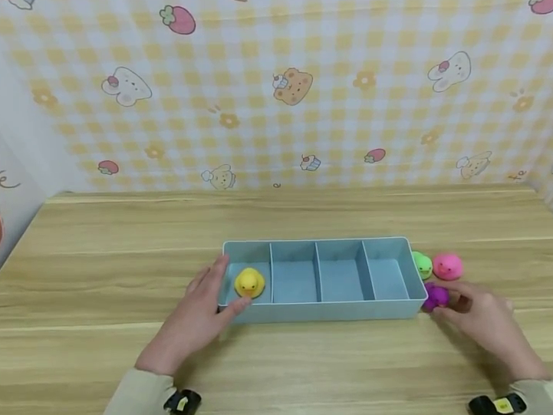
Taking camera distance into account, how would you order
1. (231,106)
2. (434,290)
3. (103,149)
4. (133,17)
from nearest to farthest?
(133,17) → (434,290) → (231,106) → (103,149)

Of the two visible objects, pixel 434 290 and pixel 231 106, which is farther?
pixel 231 106

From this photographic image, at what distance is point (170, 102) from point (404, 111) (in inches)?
15.37

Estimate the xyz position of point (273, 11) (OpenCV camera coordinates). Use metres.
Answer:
(-0.004, -0.296, 0.471)

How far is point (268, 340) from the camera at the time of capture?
1.687 ft

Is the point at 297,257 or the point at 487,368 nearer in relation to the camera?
the point at 487,368

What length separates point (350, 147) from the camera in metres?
0.66

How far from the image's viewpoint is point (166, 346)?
16.72 inches

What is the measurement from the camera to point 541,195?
70.0 cm

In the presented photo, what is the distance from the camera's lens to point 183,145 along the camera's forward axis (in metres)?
0.65

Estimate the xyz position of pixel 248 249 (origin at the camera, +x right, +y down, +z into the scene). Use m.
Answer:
(-0.046, 0.078, 0.599)

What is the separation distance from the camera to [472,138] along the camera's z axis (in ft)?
2.13

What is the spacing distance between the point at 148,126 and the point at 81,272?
28.9 cm

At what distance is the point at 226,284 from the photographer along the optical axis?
0.58 m

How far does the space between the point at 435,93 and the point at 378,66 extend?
0.372 feet

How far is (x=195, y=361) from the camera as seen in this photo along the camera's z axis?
495 millimetres

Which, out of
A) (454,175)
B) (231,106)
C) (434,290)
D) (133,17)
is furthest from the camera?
(454,175)

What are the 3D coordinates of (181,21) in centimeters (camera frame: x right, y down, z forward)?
(-12.8, -27.8, 47.2)

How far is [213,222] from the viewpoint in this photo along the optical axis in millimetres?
690

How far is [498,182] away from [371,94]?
379 millimetres

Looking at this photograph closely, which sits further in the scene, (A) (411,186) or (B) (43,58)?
(A) (411,186)

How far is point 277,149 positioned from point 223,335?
0.36 meters

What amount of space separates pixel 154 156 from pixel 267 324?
38.5 centimetres
